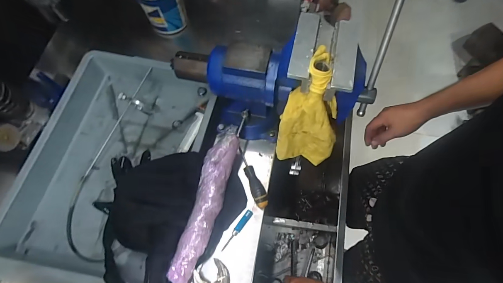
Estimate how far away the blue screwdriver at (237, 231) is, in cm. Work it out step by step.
Opposite edges: (251, 209), (221, 252)
Actual span parallel to the image plane: about 10.8 cm
Span in the image = sqrt((251 - 221)^2 + (252 - 209)^2) = 52 px
Focal length: about 260 px
Distance = focal length * actual span / span in the image = 260 * 10.8 / 52 = 54.0 cm
